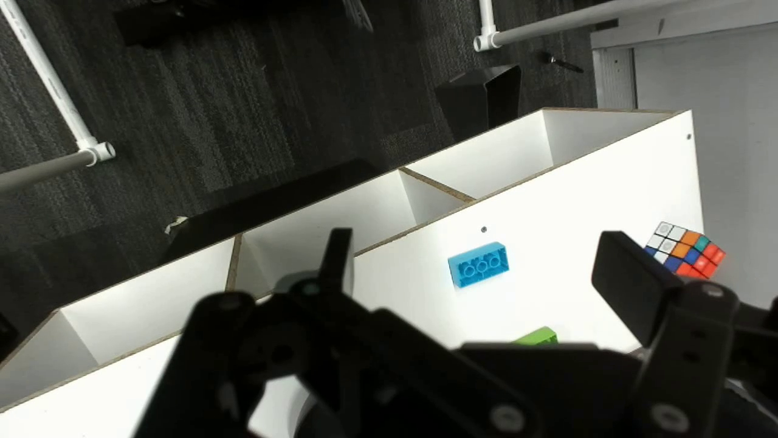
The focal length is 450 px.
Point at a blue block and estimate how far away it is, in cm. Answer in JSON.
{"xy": [479, 263], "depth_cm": 51.5}
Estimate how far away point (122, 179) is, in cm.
112.3
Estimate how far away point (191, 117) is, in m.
1.128
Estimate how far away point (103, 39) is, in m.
1.038
